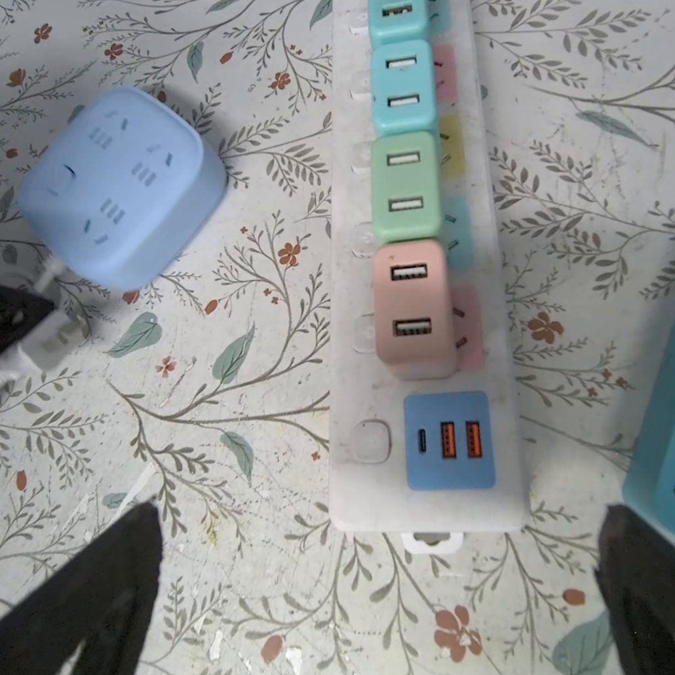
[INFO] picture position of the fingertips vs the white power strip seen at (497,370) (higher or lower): lower
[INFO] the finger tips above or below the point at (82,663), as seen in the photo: above
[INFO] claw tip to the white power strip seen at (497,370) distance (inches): 3.9
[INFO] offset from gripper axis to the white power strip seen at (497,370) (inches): right 2.0, down 1.0
